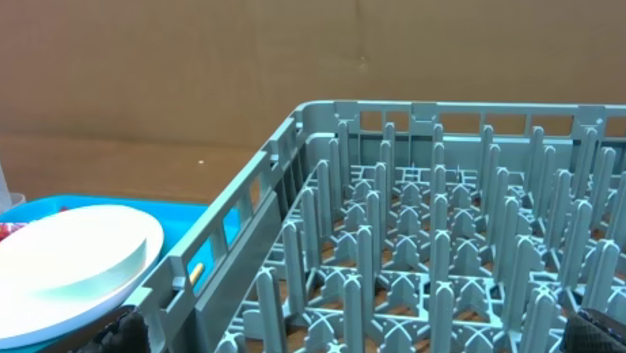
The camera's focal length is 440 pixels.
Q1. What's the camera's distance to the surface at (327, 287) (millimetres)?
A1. Approx. 359 mm.

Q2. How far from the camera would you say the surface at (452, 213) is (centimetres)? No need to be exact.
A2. Approx. 45 cm.

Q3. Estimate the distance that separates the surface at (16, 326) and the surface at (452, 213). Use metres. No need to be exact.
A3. Approx. 0.38 m.

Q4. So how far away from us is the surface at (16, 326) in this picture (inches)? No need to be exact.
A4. Approx. 14 in.

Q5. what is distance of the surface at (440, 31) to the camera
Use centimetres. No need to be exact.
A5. Approx. 54 cm.

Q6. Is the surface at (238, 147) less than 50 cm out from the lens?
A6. No.

